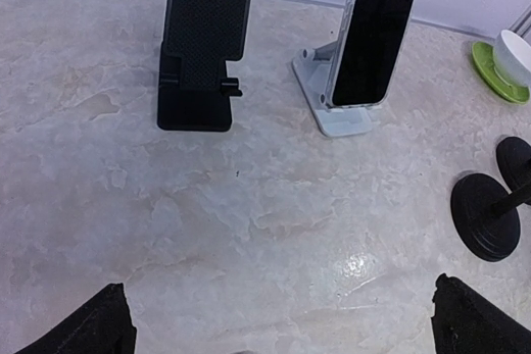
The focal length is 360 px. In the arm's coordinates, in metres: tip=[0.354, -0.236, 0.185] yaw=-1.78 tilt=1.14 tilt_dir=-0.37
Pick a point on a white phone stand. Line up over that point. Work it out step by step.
White phone stand: pixel (311, 64)
Going straight down, the gripper lands at: (204, 339)
Error right in the picture ≈ 0.096 m
Error up in the picture ≈ 0.291 m
Picture right, in the arm's axes = (cos(yaw), sin(yaw)) = (cos(-1.78), sin(-1.78)) = (-0.208, -0.978)
Picture up, in the arm's axes = (-sin(yaw), cos(yaw)) = (0.978, -0.208)
Move = error right · picture right + error up · picture up = 0.096 · (-0.208, -0.978) + 0.291 · (0.978, -0.208) = (0.265, -0.154) m
New position = tip + move = (0.354, -0.236) + (0.265, -0.154) = (0.619, -0.390) m
Distance to move = √(0.265² + (-0.154)²) = 0.306 m
Lined up before the move (within 0.02 m)? 0.306 ≥ 0.02, so no
